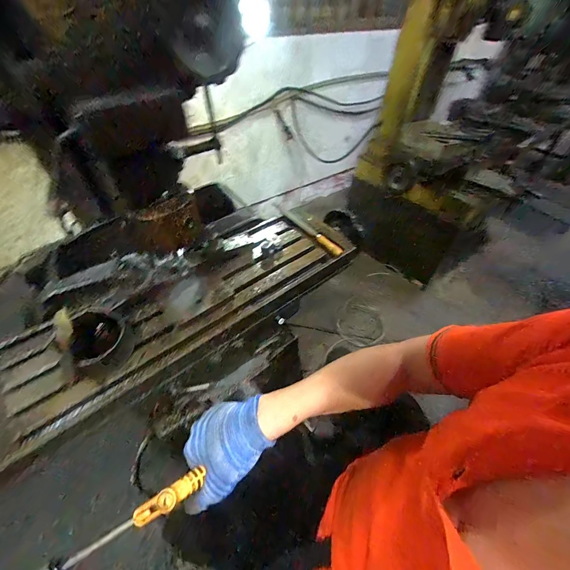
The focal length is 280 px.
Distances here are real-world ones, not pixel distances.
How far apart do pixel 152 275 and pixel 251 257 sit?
21.9cm

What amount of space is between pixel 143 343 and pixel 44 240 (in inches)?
47.31

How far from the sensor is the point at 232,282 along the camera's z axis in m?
0.624

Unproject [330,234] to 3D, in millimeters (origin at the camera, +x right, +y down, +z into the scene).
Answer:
(124, -137, 757)

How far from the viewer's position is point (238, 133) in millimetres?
1834

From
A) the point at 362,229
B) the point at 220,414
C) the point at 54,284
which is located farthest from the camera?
the point at 362,229

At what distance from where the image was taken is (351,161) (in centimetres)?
220.8

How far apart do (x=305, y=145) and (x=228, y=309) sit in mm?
1723

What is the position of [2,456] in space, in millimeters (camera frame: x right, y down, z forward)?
(-408, 247, 400)

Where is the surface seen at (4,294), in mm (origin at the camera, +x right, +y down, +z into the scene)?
(-1271, 44, 1257)

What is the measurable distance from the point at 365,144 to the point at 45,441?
6.953 ft

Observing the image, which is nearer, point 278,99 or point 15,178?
point 15,178

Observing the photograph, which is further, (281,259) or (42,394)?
(281,259)

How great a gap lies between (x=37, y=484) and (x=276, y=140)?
1968 mm

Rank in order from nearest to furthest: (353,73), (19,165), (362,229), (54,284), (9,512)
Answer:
(9,512) < (54,284) < (362,229) < (19,165) < (353,73)

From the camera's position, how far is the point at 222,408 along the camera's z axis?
0.348 metres

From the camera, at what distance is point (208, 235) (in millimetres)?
625

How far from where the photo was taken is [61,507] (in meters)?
0.411

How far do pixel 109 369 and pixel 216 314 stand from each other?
7.98 inches

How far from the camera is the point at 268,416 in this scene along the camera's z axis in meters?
0.325

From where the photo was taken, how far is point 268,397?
34.4 cm

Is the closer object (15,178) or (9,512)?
(9,512)

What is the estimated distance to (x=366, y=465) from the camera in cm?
40.5
